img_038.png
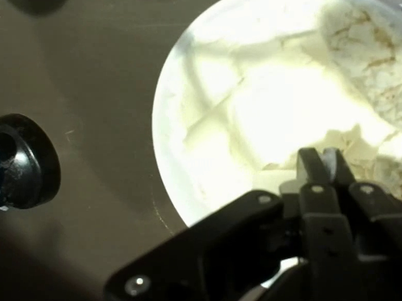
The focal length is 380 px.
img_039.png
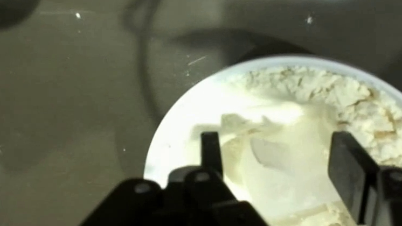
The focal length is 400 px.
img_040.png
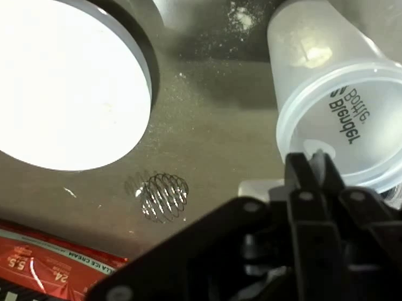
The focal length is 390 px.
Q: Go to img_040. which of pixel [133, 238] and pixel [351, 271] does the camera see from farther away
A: pixel [133, 238]
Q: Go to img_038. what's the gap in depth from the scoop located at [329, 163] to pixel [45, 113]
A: roughly 235 millimeters
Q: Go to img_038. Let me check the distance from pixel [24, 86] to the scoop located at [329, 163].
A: roughly 330 millimeters
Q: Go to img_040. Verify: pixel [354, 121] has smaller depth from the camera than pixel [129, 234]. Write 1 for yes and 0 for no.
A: 1
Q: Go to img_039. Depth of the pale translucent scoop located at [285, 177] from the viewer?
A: roughly 217 millimeters
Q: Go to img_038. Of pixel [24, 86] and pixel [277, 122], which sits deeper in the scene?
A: pixel [24, 86]
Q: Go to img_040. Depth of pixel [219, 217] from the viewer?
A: roughly 116 millimeters
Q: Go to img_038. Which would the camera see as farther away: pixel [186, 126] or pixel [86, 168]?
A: pixel [86, 168]
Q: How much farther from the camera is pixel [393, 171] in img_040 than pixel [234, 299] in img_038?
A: 129 millimeters
